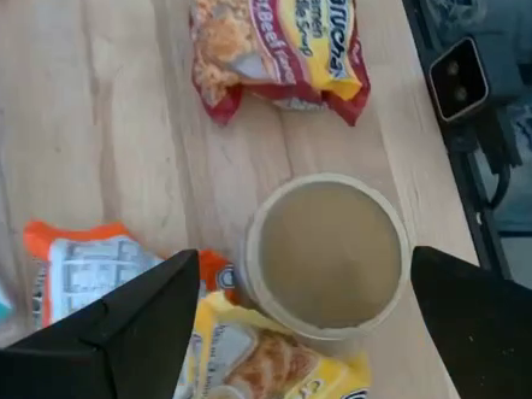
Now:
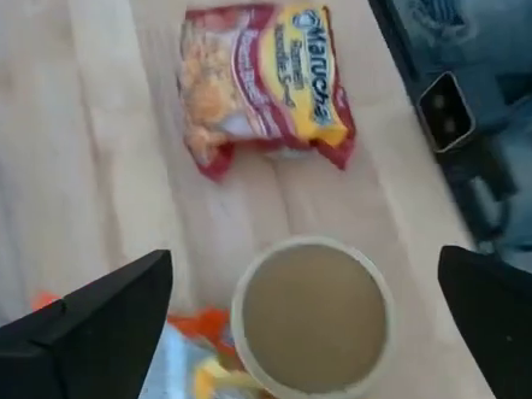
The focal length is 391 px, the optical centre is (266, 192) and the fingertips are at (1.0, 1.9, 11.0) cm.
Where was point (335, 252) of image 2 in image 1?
[356, 192]
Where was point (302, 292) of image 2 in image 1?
[321, 228]
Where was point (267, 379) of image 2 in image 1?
[282, 309]
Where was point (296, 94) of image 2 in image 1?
[314, 42]
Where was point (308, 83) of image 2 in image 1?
[326, 33]
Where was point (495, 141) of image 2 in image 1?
[505, 112]
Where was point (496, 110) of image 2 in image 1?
[510, 81]
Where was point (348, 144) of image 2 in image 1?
[361, 99]
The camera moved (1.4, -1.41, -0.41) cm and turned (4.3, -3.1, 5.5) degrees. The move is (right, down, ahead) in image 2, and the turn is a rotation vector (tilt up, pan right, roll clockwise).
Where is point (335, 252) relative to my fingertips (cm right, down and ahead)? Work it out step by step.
Match in image 1: (356, 192)
Lens distortion: small
Without the rotation = (356, 192) rotated by (-4.3, 3.1, -5.5) degrees = (380, 212)
Disparity in x = 380 − 335 = 45 px
Pixels from centre = 380 − 266 = 114 px
Depth = (focal length × move right − pixels from centre × move ahead) / disparity = (391 × 1.4 − 114 × (-0.41)) / 45 = (547.4 − (-46.74)) / 45 = 594.14 / 45 = 13.2 cm
Right of the camera = (x − centre x) × depth / focal length = (335 − 266) × 13.2 / 391 = 2.3 cm
Down from the camera = (y − centre y) × depth / focal length = (252 − 192) × 13.2 / 391 = 2.0 cm
Offset = (right, down, depth) − fingertips = (2.3, 2.0, 13.2) − (1.0, 1.9, 11.0) = (1.3, 0.1, 2.2) cm
If I closed now, would that point be between the fingertips? no
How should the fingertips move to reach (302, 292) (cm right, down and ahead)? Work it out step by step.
Match in image 1: (321, 228)
Lens distortion: small
Without the rotation = (321, 228) rotated by (-4.3, 3.1, -5.5) degrees = (348, 252)
Disparity in x = 348 − 302 = 46 px
Pixels from centre = 348 − 266 = 82 px
Depth = (focal length × move right − pixels from centre × move ahead) / disparity = (391 × 1.4 − 82 × (-0.41)) / 46 = (547.4 − (-33.62)) / 46 = 581.02 / 46 = 12.6 cm
Right of the camera = (x − centre x) × depth / focal length = (302 − 266) × 12.6 / 391 = 1.2 cm
Down from the camera = (y − centre y) × depth / focal length = (292 − 192) × 12.6 / 391 = 3.2 cm
Offset = (right, down, depth) − fingertips = (1.2, 3.2, 12.6) − (1.0, 1.9, 11.0) = (0.2, 1.3, 1.6) cm
If I closed now, would that point be between the fingertips? no
